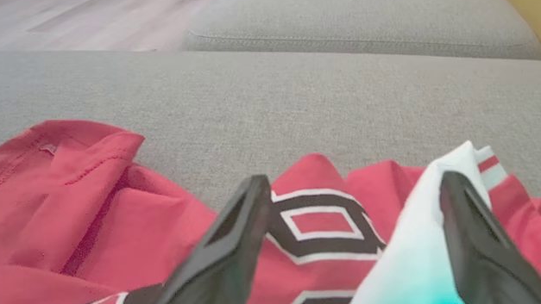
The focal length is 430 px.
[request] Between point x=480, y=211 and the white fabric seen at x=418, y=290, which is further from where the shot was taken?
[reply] the white fabric seen at x=418, y=290
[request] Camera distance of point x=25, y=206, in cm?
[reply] 23.2cm
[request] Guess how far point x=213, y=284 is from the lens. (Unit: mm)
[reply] 80mm
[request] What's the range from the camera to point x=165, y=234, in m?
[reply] 0.205m
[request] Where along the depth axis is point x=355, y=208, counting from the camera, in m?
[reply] 0.137m
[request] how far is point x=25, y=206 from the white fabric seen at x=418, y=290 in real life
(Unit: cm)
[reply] 20.0cm
